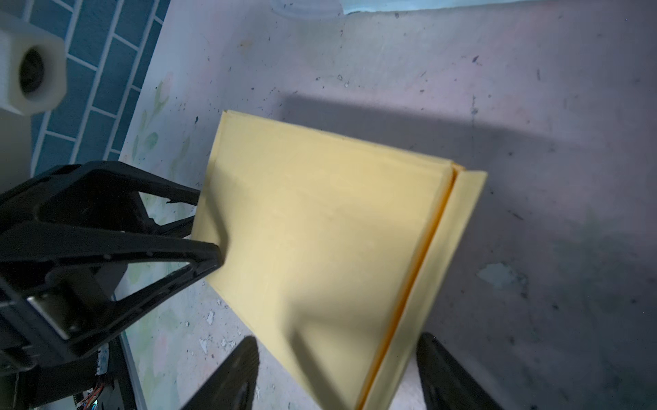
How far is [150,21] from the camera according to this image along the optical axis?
1.405ft

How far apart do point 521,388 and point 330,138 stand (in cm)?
12.6

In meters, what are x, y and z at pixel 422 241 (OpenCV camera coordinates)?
(0.030, 0.009, 0.079)

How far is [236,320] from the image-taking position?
0.19m

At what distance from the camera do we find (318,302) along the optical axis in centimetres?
9.8

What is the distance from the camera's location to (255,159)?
0.13 metres

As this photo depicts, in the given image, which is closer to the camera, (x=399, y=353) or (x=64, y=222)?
(x=399, y=353)

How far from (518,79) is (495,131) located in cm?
2.4

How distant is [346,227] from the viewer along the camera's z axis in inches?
3.74

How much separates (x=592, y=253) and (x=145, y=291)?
208 millimetres

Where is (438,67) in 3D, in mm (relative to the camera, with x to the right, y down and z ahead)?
(58, -77, 129)

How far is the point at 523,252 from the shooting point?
0.10m

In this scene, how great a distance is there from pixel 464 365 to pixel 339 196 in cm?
9.1

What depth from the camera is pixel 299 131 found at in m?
0.12

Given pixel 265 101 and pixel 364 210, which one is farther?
pixel 265 101

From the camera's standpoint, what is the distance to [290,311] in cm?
10.6

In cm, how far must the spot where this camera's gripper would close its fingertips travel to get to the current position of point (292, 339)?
2.1

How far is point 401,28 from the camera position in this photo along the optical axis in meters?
0.14

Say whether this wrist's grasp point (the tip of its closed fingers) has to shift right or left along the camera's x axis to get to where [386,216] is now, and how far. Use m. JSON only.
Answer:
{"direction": "right", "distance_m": 0.021}

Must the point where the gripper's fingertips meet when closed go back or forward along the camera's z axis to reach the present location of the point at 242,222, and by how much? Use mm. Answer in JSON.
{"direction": "forward", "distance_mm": 38}

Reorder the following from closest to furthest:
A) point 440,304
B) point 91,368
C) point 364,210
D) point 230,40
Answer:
point 364,210
point 440,304
point 230,40
point 91,368

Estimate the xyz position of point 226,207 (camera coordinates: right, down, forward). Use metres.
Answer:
(-0.067, -0.004, 0.143)

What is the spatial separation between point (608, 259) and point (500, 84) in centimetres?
8.1

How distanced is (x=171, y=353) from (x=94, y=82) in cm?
47.1

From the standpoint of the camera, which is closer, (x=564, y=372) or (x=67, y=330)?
(x=564, y=372)

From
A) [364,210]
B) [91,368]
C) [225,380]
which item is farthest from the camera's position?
[91,368]

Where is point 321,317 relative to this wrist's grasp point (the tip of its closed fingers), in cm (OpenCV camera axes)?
(-0.4, -1.0, 0.3)
